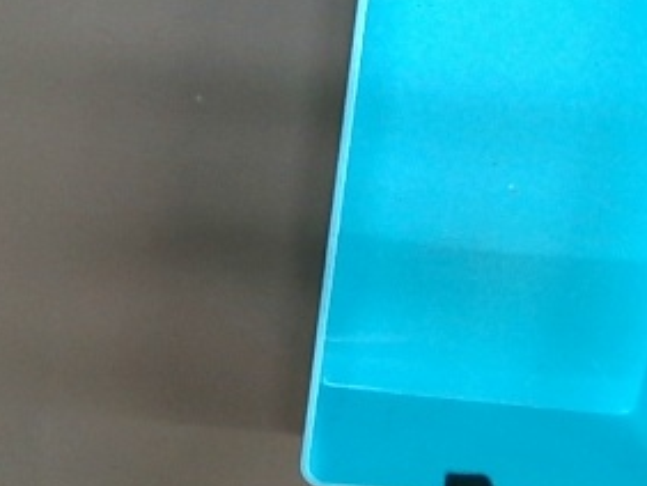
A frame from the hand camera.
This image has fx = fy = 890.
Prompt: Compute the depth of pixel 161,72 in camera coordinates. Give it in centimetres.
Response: 53.3 cm

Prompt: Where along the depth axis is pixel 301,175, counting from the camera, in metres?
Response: 0.559 m

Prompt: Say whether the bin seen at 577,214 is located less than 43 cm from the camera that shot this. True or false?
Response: false

